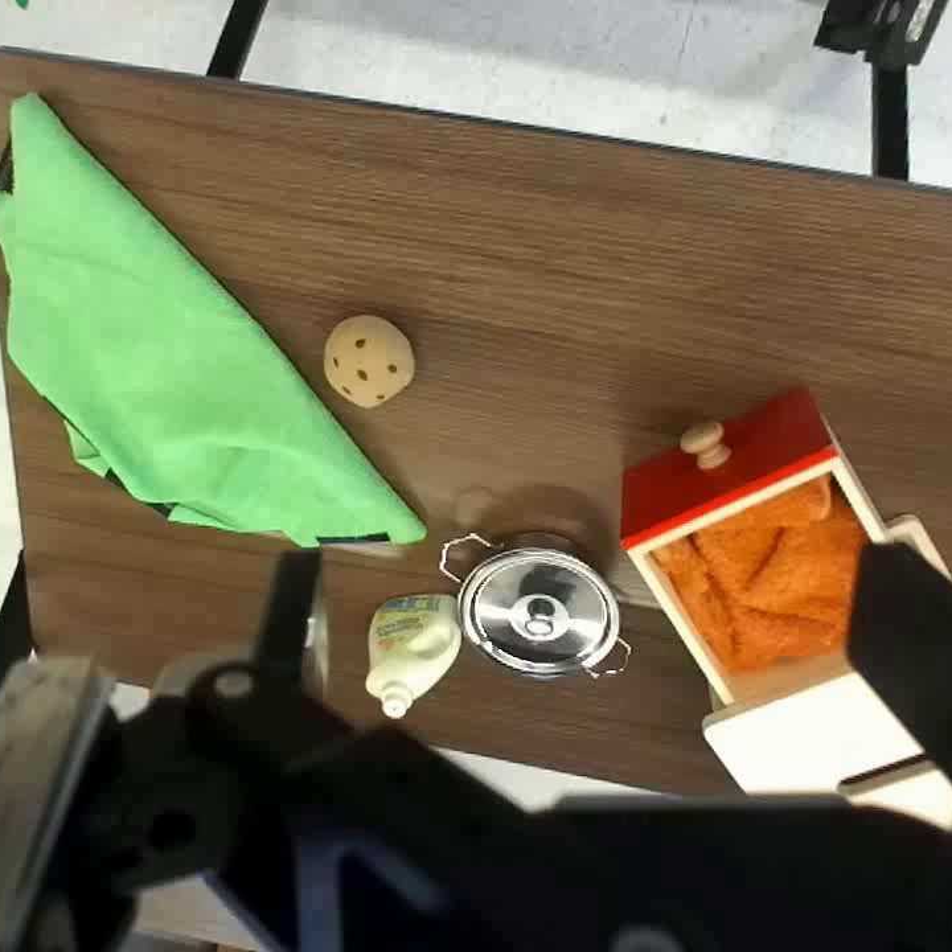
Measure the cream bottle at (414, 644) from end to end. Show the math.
True span ≈ 7.5 cm
Opposite edges: (411, 707), (417, 595)
Apparent span = √((417 - 411)² + (707 - 595)²) = 112 px
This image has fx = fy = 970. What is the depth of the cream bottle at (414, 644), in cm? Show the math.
Distance from the camera = focal length · true span / apparent span = 970 · 7.5 / 112 = 65.0 cm
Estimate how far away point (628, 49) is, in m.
1.145
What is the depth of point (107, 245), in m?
0.560
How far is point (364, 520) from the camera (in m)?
0.629
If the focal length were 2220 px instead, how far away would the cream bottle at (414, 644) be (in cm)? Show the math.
Distance from the camera = focal length · true span / apparent span = 2220 · 7.5 / 112 = 148.7 cm
